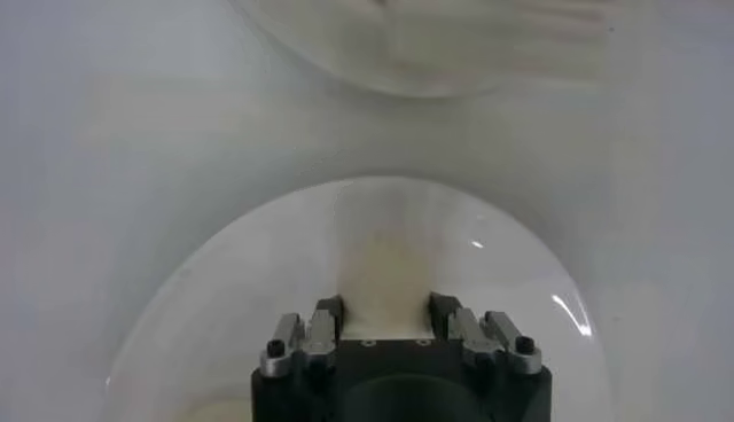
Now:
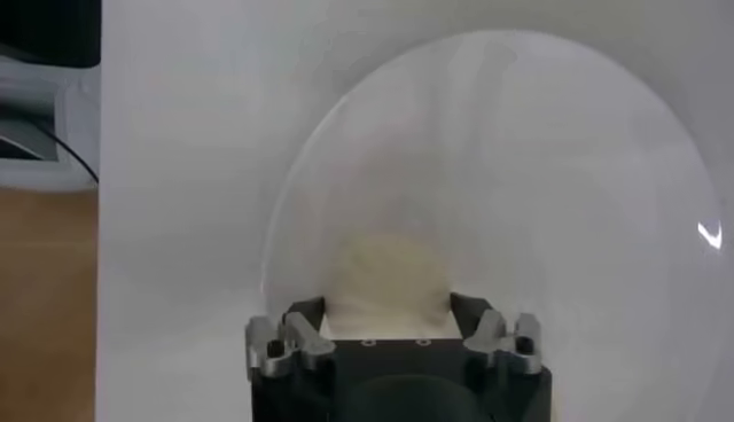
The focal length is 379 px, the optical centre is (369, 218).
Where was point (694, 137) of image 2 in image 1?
[574, 257]
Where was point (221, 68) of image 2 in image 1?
[64, 216]
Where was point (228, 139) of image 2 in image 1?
[70, 292]
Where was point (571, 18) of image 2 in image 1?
[445, 146]
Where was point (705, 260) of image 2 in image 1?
[589, 383]
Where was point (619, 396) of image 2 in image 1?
out of view
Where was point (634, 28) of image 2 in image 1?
[510, 152]
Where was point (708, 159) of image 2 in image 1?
[589, 278]
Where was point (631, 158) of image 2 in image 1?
[508, 287]
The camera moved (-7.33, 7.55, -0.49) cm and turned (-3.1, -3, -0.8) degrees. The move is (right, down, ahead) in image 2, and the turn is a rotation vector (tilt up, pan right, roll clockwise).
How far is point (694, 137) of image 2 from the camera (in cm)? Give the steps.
Match in image 1: (574, 257)
Lens distortion: small
Corrected for the turn = (574, 257) rotated by (3.1, 3, 0.8) degrees = (599, 240)
Parallax in y = 240 - 137 = 103 px
Pixels from centre = 240 - 218 = 22 px
Depth = (focal length * move down - pixels from centre * move ahead) / parallax = (379 * 7.55 - 22 * (-0.49)) / 103 = (2861.45 - (-10.78)) / 103 = 2872.23 / 103 = 27.9 cm
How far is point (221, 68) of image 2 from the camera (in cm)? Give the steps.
Match in image 1: (64, 216)
Lens distortion: small
Corrected for the turn = (64, 216) rotated by (3.1, 3, 0.8) degrees = (95, 192)
Parallax in x = 95 - 221 = -126 px
Pixels from centre = 95 - 369 = -274 px
Depth = (focal length * move right - pixels from centre * move ahead) / parallax = (379 * (-7.33) - (-274) * (-0.49)) / (-126) = (-2778.07 - 134.26) / (-126) = -2912.33 / (-126) = 23.1 cm
